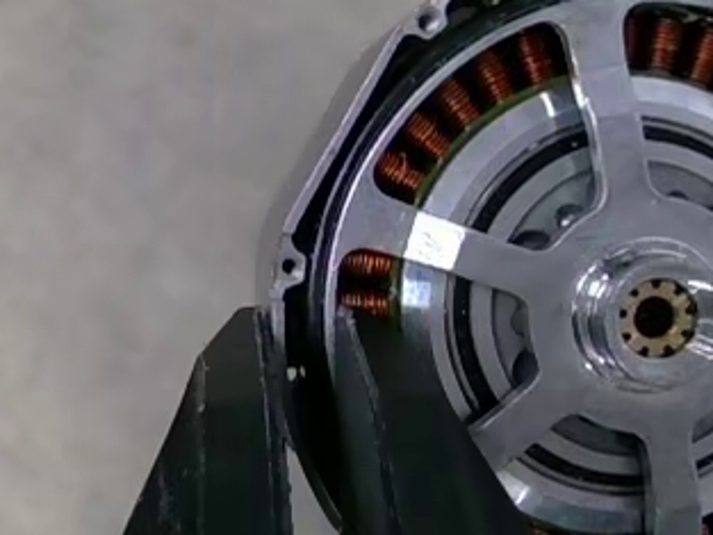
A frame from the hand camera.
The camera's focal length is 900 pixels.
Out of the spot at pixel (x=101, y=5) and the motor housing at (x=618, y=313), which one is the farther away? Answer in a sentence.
The more distant is the spot at pixel (x=101, y=5).
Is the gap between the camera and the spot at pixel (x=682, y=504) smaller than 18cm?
yes
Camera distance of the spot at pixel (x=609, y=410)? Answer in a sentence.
The spot at pixel (x=609, y=410) sits about 10.2cm away.
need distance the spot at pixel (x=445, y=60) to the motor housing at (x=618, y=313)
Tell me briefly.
About 3.2cm, straight-line.
